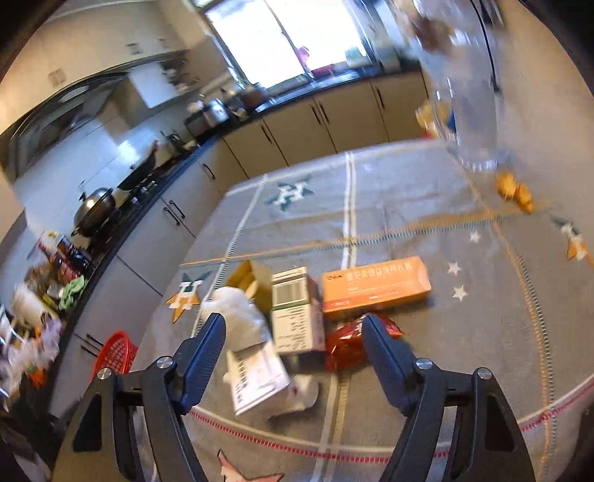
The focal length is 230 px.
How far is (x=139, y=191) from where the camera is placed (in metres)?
1.020

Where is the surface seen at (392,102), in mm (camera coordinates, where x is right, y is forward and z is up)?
(598, 1034, 921)

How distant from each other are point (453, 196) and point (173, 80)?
219.9cm

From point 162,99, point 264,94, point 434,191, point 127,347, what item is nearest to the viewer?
point 434,191

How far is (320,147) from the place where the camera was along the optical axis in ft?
4.578

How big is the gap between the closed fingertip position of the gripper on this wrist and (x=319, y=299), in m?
0.089

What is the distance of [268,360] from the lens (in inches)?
7.05

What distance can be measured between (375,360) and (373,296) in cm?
11.8

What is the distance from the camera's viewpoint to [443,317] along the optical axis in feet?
0.572

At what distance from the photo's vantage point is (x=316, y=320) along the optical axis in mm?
191

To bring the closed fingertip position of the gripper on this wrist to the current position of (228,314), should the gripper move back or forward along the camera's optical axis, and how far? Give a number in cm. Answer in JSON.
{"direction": "forward", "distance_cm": 6.2}

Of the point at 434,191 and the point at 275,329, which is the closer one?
the point at 275,329

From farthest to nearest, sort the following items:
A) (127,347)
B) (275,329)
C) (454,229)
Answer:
(127,347) → (454,229) → (275,329)

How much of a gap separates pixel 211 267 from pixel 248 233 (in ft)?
0.298

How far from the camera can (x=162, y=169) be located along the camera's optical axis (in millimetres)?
1277

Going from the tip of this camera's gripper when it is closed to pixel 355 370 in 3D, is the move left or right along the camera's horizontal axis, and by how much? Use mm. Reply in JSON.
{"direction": "right", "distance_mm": 55}

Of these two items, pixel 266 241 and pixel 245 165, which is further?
pixel 245 165

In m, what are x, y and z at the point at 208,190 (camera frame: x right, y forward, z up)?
(-0.531, 1.327, 0.411)

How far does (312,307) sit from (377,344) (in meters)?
0.105

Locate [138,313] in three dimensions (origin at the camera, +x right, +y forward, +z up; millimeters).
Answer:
(-690, 820, -257)

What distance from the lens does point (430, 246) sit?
0.230 metres

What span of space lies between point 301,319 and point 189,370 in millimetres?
124

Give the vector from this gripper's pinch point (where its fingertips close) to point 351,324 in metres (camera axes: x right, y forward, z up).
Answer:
(0.049, 0.057, -0.023)

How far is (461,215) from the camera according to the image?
234 mm

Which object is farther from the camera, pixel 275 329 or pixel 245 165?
pixel 245 165

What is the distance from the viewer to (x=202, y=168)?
1.289 meters

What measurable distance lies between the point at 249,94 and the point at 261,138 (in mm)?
476
